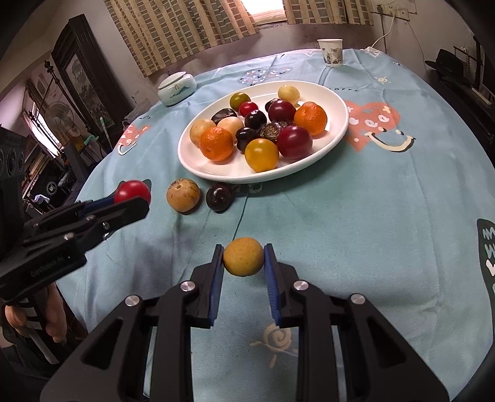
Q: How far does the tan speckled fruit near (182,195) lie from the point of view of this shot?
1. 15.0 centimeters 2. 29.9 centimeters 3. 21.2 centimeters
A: 3
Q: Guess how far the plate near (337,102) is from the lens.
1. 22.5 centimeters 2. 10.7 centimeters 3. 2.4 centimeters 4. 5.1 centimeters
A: 1
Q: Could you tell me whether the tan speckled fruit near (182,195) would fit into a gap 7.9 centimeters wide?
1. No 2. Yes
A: 2
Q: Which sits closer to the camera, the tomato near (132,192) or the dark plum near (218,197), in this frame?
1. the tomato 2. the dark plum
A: 1
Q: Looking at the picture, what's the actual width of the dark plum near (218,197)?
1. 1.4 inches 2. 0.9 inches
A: 1
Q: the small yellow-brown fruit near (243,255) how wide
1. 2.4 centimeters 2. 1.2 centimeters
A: 1
